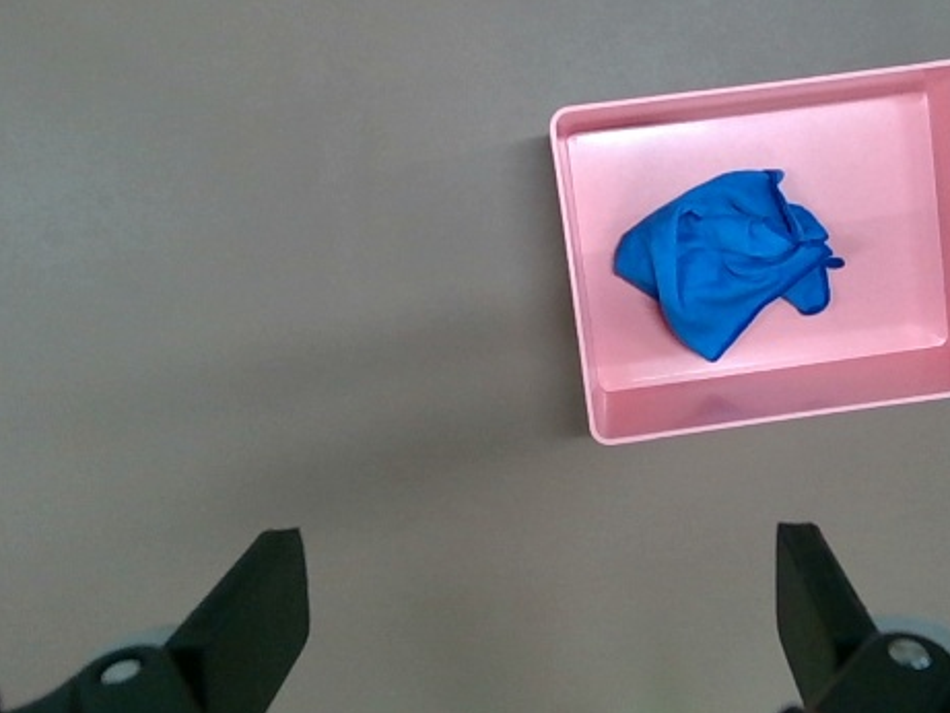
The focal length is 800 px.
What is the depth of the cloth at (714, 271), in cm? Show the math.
Physical span ≈ 14.5 cm
Opposite edges: (657, 302), (815, 218)
Span in pixels = √((815 − 657)² + (302 − 218)²) = 179 px
Distance from the camera = focal length × physical span ÷ span in pixels = 800 × 14.5 ÷ 179 = 64.8 cm
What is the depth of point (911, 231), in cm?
66.6
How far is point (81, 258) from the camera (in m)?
0.650
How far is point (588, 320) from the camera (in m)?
0.665
